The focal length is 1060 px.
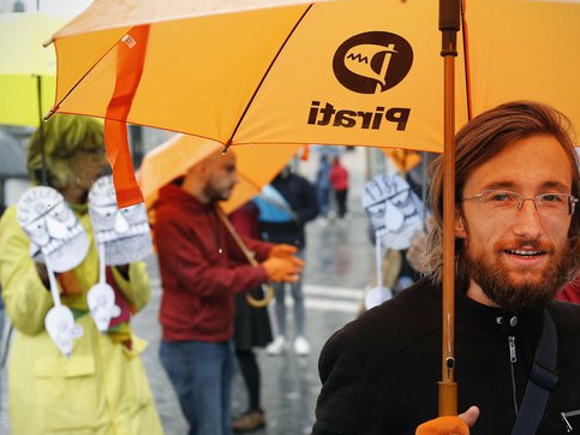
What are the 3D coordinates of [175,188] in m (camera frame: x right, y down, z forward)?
(-0.56, -0.15, 5.23)

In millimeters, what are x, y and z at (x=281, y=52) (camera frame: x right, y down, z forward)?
(-22, -431, 2760)

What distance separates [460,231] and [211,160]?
305cm

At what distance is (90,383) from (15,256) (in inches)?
23.1

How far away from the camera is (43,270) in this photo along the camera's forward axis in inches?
162

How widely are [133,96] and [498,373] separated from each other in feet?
3.78

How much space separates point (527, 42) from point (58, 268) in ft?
6.75

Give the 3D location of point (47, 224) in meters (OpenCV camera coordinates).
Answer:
(-0.91, 0.02, 3.96)

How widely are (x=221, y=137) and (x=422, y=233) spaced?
1.83m

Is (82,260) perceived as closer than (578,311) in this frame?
No

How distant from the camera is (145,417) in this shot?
14.1 ft

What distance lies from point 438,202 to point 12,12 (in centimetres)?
293

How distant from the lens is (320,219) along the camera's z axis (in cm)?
2777

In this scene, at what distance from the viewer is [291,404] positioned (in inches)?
307

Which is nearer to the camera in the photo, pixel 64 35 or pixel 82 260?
pixel 64 35

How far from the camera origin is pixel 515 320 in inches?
85.1

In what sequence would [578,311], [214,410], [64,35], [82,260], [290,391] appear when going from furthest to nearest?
[290,391] > [214,410] > [82,260] > [578,311] > [64,35]

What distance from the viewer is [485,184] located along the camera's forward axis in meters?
2.21

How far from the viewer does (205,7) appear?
1836 millimetres

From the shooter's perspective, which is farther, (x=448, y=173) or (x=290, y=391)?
(x=290, y=391)

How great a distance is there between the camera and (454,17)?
7.50 ft

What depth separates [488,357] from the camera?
7.04 ft

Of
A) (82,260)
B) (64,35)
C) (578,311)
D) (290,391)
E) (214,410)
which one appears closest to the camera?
(64,35)
